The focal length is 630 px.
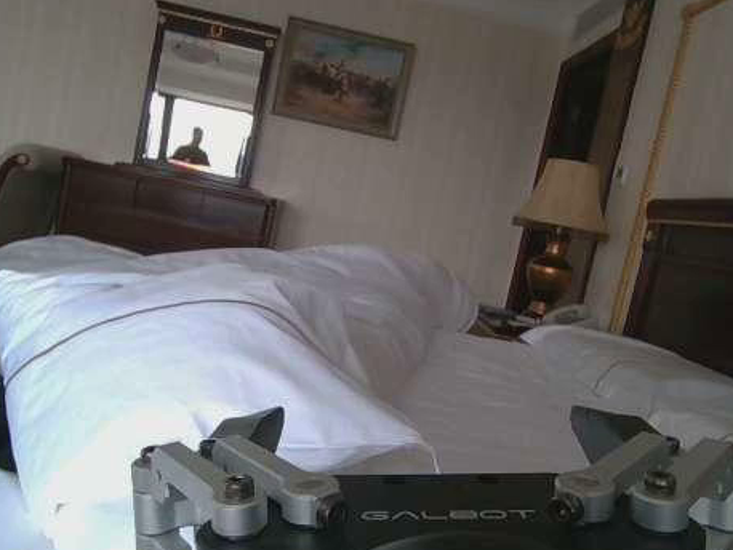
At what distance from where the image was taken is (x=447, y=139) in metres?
3.999

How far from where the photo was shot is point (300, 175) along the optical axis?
398.2 centimetres

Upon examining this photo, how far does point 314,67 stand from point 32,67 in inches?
65.78

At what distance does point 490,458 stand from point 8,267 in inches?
46.76

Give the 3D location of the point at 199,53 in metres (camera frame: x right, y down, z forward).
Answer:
(-1.000, -1.331, 3.819)

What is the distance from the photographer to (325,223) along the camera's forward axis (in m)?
4.023

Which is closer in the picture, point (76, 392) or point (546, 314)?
point (76, 392)

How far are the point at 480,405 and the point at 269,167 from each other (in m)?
2.917

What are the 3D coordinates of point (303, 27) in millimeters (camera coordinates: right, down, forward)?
(-384, -1512, 3865)

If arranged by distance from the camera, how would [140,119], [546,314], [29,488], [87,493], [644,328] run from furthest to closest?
[140,119], [546,314], [644,328], [29,488], [87,493]

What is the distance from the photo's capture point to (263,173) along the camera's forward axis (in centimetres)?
396.9

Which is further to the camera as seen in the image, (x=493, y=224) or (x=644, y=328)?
(x=493, y=224)

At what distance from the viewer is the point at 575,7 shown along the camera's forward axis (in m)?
3.840

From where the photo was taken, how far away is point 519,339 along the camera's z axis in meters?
2.222

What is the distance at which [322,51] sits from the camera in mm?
3890

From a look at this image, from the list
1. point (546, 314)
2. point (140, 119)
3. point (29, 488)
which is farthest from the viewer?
point (140, 119)

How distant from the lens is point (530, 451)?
1105 millimetres

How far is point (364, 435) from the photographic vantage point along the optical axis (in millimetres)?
502

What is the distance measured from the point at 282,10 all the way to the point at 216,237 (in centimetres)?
147.9

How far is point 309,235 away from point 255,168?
53.5 cm

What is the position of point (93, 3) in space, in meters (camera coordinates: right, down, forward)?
(-1.619, -1.615, 3.800)

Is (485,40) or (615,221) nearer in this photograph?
(615,221)

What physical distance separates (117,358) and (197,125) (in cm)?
355.5
